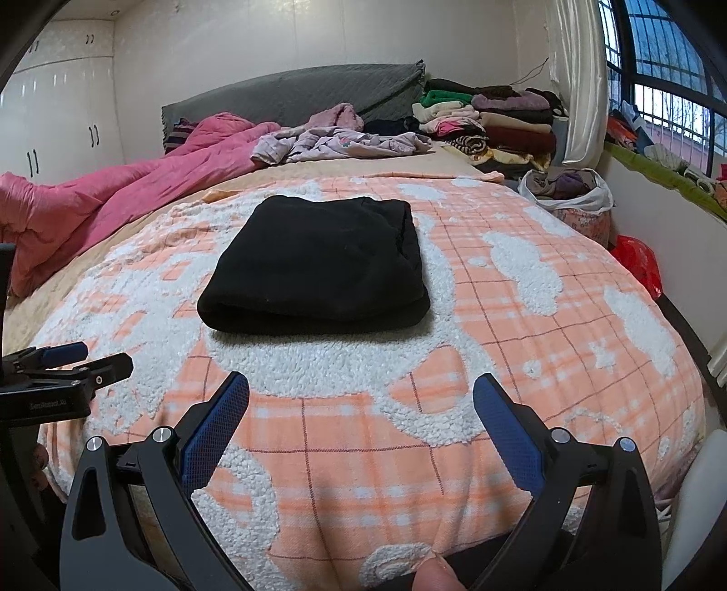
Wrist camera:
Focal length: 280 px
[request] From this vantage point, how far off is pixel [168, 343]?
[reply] 8.7 inches.
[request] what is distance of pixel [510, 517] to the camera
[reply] 4.3 inches.
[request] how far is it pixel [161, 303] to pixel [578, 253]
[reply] 22.5 inches.
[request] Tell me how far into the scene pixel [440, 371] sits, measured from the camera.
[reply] 7.6 inches.
